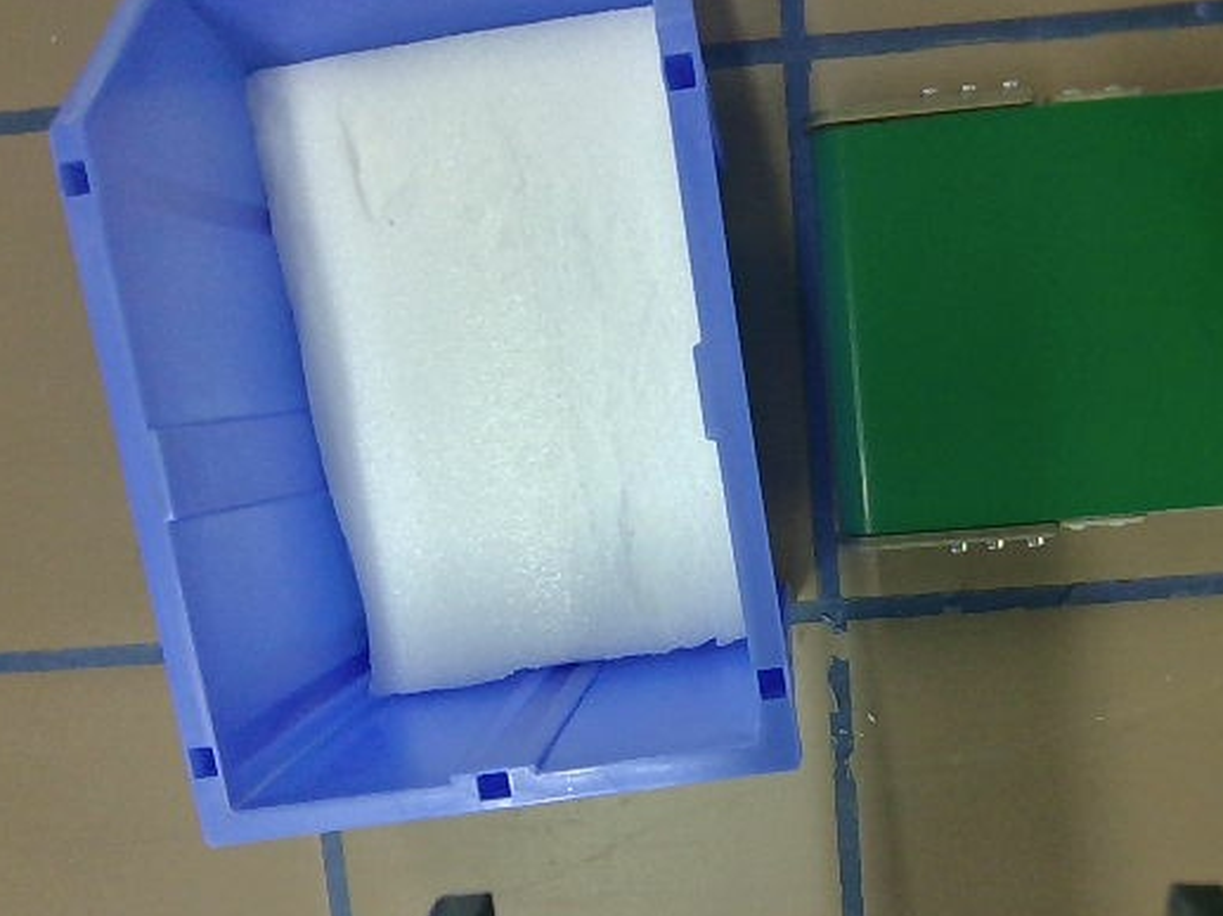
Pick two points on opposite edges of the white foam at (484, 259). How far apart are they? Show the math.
Actual span ≈ 25.4 cm
Opposite edges: (447, 38), (553, 663)
Span in the image = √((553 − 447)² + (663 − 38)²) = 634 px
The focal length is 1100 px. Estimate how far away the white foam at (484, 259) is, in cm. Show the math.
Distance from the camera = focal length × actual span ÷ span in the image = 1100 × 25.4 ÷ 634 = 44.1 cm
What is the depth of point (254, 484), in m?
0.41
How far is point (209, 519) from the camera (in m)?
0.38
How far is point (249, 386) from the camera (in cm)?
41.5
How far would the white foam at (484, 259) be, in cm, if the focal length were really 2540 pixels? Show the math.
Distance from the camera = focal length × actual span ÷ span in the image = 2540 × 25.4 ÷ 634 = 101.8 cm
